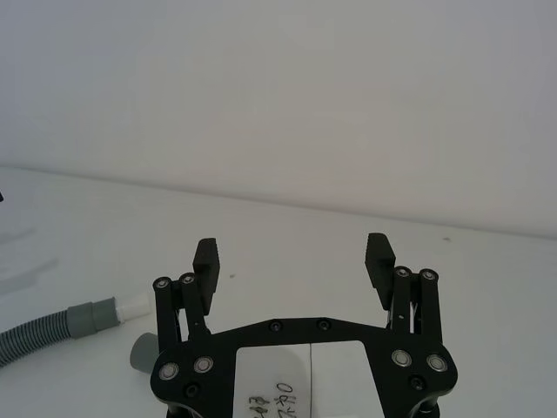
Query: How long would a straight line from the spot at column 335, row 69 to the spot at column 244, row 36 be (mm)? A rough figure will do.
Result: 107 millimetres.
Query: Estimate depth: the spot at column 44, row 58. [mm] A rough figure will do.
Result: 453 millimetres.
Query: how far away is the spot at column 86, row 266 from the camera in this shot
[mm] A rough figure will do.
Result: 366 millimetres.
